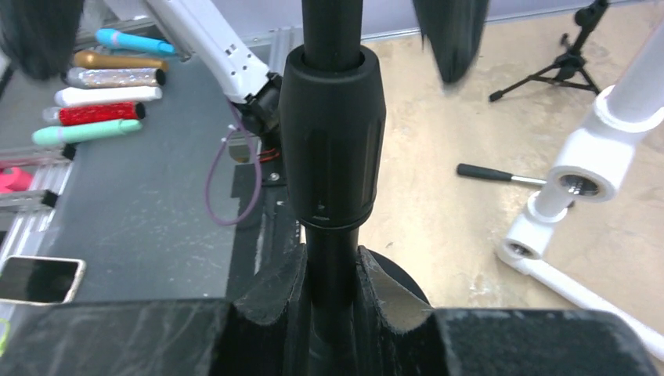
**Question:** Quick one: depth of the spot at pixel (362, 95)? Tell me briefly.
**Answer:** 73 millimetres or so.

**Question:** Quick sanity check: the hammer at pixel (492, 174) more than 1000 millimetres out from the camera? Yes or no?
**Answer:** No

**Question:** Could you estimate how far the thick collar at pixel (333, 141) is from the camera? Tell me briefly.
**Answer:** Roughly 76 millimetres.

**Question:** From where the camera sits, does the spot at pixel (28, 63) lie nearer than the spot at pixel (160, 91)? Yes or no?
**Answer:** Yes

**Question:** Tell me how far into the scene the spot at pixel (272, 150) sits, measured from the camera. Tell me briefly.
**Answer:** It's 609 millimetres away.

**Question:** Along the viewing direction, how far away is the spot at pixel (149, 117)? Tell me briefly.
**Answer:** The spot at pixel (149, 117) sits about 726 millimetres away.

**Question:** What is the distance between the camera and the spot at pixel (373, 281)? Tell me briefly.
**Answer:** 99 millimetres.

**Question:** Please tell me the depth of the spot at pixel (295, 171) as seen from the camera. Tell me briefly.
**Answer:** The depth is 85 millimetres.

